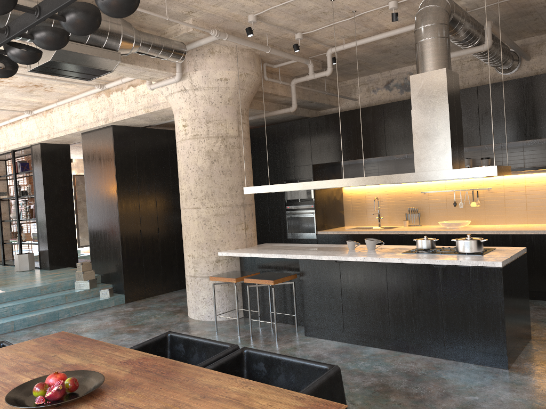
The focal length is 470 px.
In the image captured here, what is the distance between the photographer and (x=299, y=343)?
524cm

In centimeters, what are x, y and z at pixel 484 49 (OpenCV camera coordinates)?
(246, -180, 549)

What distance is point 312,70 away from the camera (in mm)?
7009

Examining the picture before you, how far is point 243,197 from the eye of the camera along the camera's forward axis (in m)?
6.61

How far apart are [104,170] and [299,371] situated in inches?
255

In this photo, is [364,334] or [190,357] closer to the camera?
[190,357]

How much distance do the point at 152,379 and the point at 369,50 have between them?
627cm

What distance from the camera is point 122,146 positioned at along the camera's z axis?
26.5 feet

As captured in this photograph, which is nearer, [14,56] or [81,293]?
[14,56]

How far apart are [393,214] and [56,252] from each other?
6735mm

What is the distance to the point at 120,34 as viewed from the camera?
4.72 metres

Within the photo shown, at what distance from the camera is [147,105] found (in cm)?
708

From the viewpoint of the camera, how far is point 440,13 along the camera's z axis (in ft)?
15.4

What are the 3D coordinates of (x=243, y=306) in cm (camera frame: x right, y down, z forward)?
(-40, 141, 652)

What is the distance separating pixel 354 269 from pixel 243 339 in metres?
1.59

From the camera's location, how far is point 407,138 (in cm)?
742

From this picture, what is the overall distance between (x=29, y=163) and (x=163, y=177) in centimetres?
451

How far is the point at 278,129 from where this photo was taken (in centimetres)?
903

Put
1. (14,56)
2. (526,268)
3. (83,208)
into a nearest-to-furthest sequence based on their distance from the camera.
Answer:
(14,56)
(526,268)
(83,208)

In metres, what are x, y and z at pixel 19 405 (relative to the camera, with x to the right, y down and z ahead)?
(-1.15, 0.91, 2.14)

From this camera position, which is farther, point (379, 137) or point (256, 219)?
point (256, 219)

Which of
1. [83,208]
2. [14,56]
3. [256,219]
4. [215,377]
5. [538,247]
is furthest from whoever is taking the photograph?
[83,208]

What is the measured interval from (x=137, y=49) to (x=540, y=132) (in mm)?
5186
